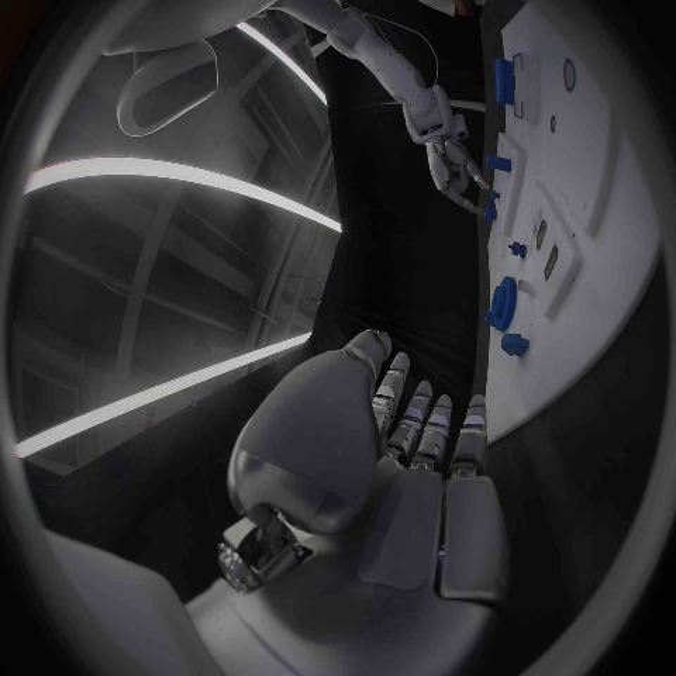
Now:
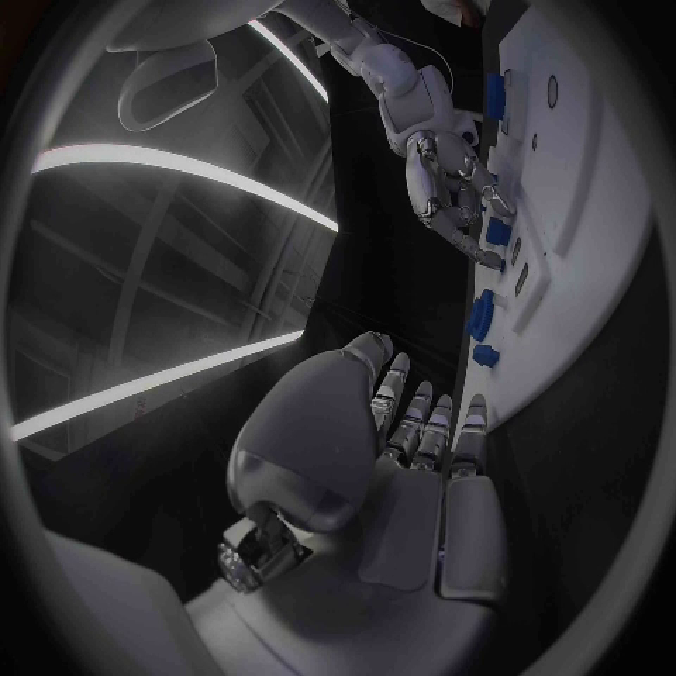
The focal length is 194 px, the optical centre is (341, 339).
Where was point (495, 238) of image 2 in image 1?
moved
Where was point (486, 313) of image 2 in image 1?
[509, 301]
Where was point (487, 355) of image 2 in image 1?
[517, 344]
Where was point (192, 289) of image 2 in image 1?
[197, 298]
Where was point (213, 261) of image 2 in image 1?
[217, 268]
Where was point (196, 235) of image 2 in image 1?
[199, 244]
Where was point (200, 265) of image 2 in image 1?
[205, 273]
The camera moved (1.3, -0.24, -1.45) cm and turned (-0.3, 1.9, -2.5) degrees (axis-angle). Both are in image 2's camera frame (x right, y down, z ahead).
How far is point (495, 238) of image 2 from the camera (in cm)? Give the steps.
In image 1: it moved, so can't triangulate
Depth by eye ≈ 15.2 cm
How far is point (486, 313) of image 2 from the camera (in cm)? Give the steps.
In image 1: (509, 301)
Lens distortion: too large to triangulate
Depth by eye ≈ 17.2 cm
